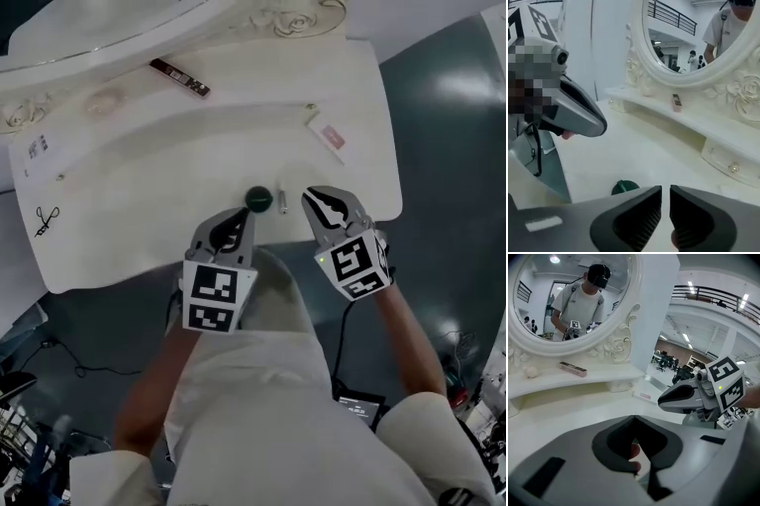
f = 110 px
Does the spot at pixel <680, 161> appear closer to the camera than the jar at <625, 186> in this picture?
nope
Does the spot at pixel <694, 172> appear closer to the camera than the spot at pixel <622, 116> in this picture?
yep
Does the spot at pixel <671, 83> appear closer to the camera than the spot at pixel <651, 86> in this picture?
yep
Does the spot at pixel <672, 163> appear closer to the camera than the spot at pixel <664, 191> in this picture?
nope
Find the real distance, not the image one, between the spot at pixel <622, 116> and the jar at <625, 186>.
353 mm
